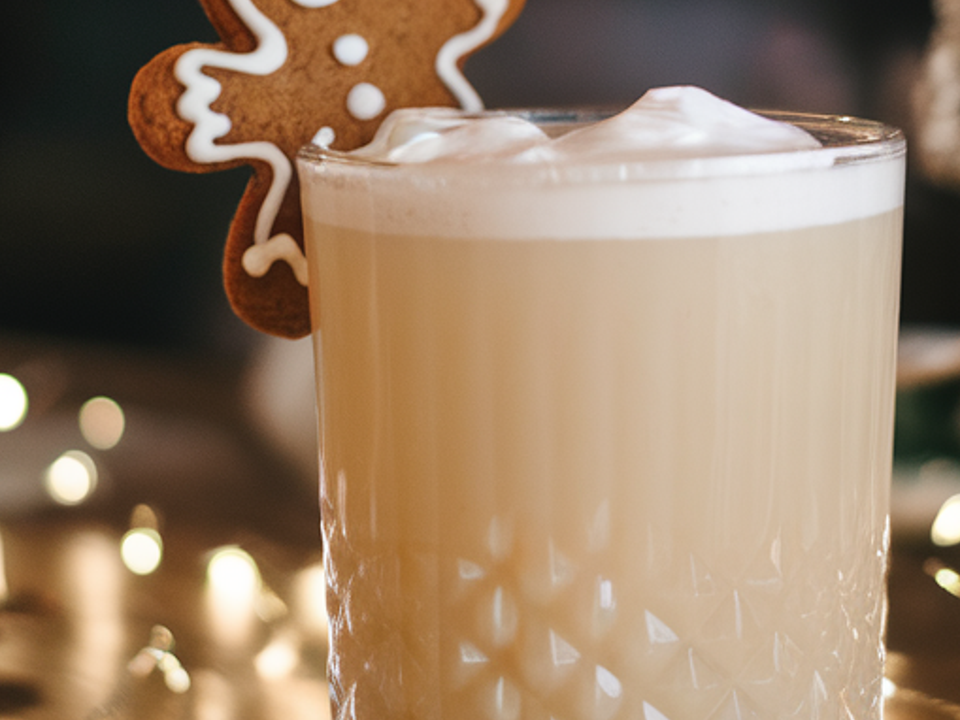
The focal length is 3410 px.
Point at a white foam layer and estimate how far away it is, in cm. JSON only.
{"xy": [606, 172], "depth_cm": 43.3}
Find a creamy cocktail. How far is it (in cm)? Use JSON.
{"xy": [610, 496], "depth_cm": 44.0}
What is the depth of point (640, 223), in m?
0.436
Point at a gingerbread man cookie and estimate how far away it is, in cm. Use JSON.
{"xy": [315, 44], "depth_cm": 49.4}
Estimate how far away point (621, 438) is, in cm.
44.0
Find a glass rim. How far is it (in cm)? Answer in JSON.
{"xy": [619, 161], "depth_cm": 43.6}
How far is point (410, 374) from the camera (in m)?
0.449
